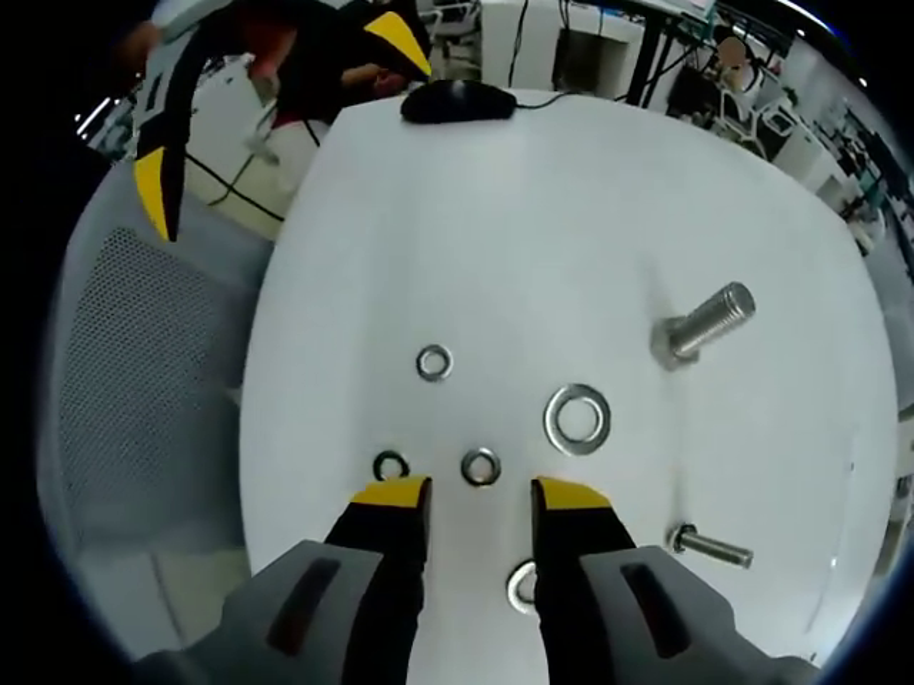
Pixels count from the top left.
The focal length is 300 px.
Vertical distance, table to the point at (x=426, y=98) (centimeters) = 2.5
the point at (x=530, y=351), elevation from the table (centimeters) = 0.0
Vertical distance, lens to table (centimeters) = 14.5
